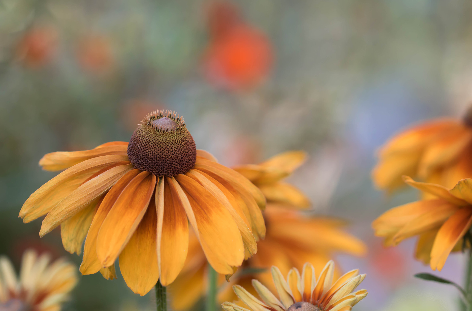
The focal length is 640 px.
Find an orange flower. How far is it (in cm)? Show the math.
Location: (148, 205)
Edge pixels: (29, 197), (261, 214)
Size in the image = √((261 - 29)² + (214 - 197)²) = 233 px
Real size ≈ 7.5 cm
Distance from the camera = focal length · real size / size in the image = 640 · 7.5 / 233 = 20.6 cm
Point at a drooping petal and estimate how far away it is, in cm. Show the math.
Location: (64, 186)
Edge pixels: (20, 215), (126, 156)
Size in the image = √((126 - 20)² + (215 - 156)²) = 121 px
Real size ≈ 4.0 cm
Distance from the camera = focal length · real size / size in the image = 640 · 4.0 / 121 = 21.2 cm
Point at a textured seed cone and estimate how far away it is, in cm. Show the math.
Location: (162, 145)
Edge pixels: (132, 133), (196, 159)
Size in the image = √((196 - 132)² + (159 - 133)²) = 69 px
Real size ≈ 2.3 cm
Distance from the camera = focal length · real size / size in the image = 640 · 2.3 / 69 = 21.3 cm
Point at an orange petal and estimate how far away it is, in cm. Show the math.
Location: (171, 232)
Edge pixels: (168, 177), (172, 281)
Size in the image = √((172 - 168)² + (281 - 177)²) = 104 px
Real size ≈ 3.2 cm
Distance from the camera = focal length · real size / size in the image = 640 · 3.2 / 104 = 19.7 cm
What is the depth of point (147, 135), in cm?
21.8
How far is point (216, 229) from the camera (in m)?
0.201
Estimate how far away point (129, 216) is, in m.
0.199
